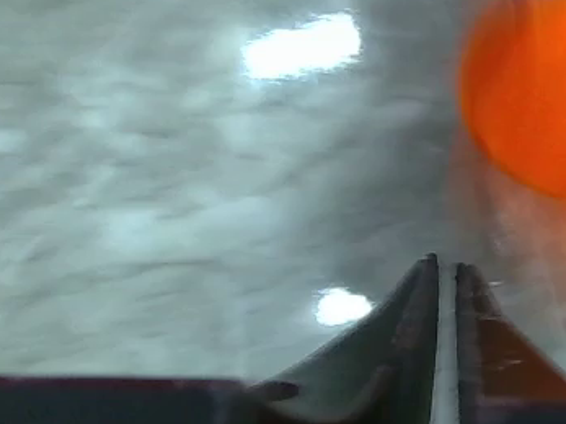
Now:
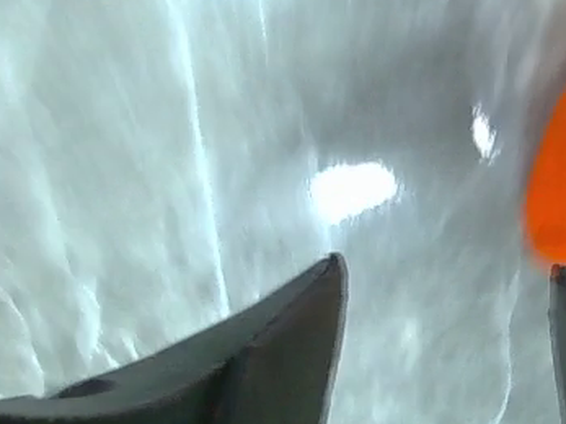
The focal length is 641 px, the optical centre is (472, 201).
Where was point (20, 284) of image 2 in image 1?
out of view
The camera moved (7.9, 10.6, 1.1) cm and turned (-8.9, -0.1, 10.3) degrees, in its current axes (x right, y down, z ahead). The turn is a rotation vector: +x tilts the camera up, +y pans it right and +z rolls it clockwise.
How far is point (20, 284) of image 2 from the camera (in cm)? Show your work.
Same point in image 1: out of view, so can't triangulate
Estimated depth ≈ 21.7 cm
